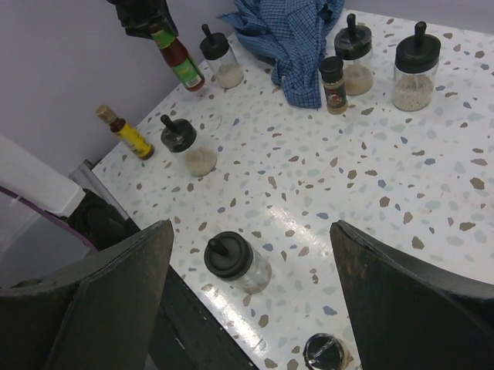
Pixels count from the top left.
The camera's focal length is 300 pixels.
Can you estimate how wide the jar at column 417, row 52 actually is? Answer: 6.3 centimeters wide.
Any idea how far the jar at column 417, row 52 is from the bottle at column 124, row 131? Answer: Straight line: 55.2 centimeters.
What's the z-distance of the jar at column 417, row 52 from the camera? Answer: Roughly 45.0 centimeters.
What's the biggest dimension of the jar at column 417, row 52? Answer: close to 14.8 centimeters
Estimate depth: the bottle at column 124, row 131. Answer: Around 63.0 centimeters.
